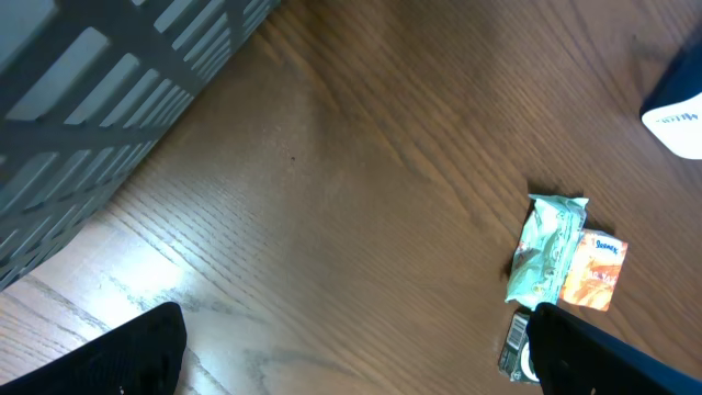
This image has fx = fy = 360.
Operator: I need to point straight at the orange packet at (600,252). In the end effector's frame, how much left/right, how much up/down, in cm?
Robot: right 24.4 cm, down 13.0 cm
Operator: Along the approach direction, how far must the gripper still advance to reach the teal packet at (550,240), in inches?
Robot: approx. 8.3 in
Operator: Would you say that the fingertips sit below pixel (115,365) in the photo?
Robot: no
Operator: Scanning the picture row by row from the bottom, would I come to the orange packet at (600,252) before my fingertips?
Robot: no
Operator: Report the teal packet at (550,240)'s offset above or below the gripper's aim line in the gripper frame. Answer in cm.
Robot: down 10.9 cm
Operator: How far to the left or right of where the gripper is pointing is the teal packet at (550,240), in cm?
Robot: right 18.4 cm
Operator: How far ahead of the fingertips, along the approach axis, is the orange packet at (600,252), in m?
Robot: approx. 0.219 m
